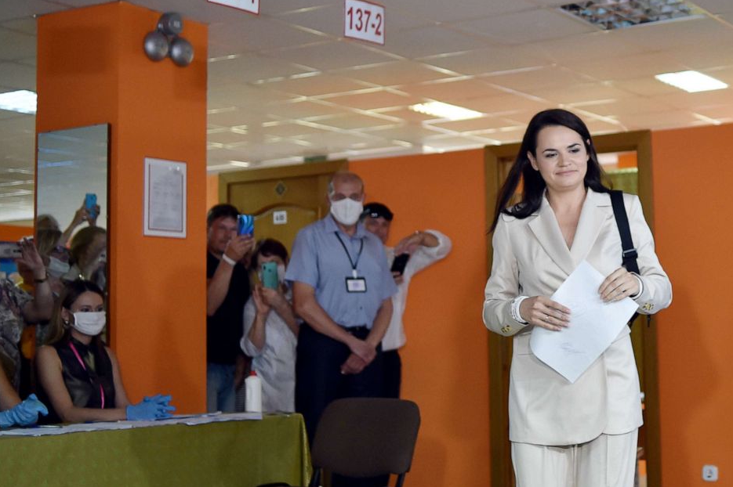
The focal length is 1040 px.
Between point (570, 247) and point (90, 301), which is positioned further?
point (90, 301)

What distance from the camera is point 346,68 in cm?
790

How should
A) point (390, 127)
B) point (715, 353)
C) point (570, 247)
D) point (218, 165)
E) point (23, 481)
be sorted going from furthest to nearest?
1. point (218, 165)
2. point (390, 127)
3. point (715, 353)
4. point (23, 481)
5. point (570, 247)

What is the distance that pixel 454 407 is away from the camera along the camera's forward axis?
20.3 ft

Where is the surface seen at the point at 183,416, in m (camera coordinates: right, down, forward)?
(-0.76, 0.72, 4.29)

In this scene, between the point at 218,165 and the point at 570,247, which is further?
the point at 218,165

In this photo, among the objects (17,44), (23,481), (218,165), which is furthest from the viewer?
(218,165)

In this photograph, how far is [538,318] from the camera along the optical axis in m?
2.57

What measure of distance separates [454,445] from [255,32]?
9.45ft

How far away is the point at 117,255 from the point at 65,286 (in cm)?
35

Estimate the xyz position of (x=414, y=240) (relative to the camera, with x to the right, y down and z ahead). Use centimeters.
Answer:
(29, -2, 619)

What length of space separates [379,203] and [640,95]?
3.98 metres

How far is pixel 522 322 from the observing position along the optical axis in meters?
2.64

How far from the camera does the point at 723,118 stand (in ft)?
35.7

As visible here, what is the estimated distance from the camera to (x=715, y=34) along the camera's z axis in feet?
23.5

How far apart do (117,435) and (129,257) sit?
6.68 ft

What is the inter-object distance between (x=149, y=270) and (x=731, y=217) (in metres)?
3.13

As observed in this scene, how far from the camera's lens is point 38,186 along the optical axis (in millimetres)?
5896

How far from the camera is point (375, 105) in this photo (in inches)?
380

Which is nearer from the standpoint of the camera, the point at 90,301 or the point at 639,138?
the point at 90,301

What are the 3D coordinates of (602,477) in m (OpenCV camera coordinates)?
(0.58, 0.57, 2.54)

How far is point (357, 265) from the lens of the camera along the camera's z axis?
570cm

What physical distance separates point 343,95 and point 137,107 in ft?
11.7
